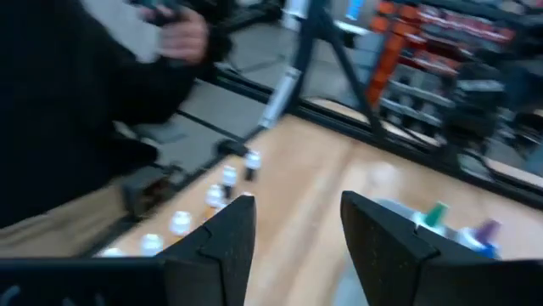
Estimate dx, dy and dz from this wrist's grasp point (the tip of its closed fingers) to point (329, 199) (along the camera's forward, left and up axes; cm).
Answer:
(31.8, -7.8, -5.1)

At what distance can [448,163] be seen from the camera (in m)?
0.564

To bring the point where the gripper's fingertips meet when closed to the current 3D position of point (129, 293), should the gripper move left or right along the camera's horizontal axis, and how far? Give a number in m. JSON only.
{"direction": "left", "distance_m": 0.030}

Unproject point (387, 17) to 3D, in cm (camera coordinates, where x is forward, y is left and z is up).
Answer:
(219.6, -92.3, 110.2)

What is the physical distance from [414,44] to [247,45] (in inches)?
106.07

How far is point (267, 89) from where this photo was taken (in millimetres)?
720

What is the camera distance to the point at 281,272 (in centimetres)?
30.2

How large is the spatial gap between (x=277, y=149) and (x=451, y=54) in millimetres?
1922

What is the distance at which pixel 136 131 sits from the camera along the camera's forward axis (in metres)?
0.724

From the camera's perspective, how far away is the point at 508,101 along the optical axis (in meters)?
0.355

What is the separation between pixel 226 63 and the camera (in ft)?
2.402

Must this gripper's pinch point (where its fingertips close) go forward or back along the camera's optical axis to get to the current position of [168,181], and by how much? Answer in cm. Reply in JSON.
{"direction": "forward", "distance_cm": 22.3}

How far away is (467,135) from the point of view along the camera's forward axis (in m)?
0.533

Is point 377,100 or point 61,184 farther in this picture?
point 377,100

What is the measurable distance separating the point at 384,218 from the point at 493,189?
0.616 m

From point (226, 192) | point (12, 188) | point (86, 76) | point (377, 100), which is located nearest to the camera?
point (226, 192)

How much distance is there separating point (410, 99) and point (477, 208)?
1720mm

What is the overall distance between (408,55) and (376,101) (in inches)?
16.93

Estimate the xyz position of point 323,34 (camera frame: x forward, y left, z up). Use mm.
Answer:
(571, -106, 250)

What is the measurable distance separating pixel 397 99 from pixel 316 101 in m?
1.581

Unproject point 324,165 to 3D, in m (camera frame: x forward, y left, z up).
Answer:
(0.505, -0.095, -0.020)

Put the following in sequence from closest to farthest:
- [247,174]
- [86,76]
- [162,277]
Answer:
[162,277] < [247,174] < [86,76]

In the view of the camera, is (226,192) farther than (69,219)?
No

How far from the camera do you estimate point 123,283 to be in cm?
3.6

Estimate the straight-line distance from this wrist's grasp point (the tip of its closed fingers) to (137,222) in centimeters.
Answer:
27.2

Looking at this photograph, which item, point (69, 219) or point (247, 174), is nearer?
point (247, 174)

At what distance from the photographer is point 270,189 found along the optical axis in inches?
16.39
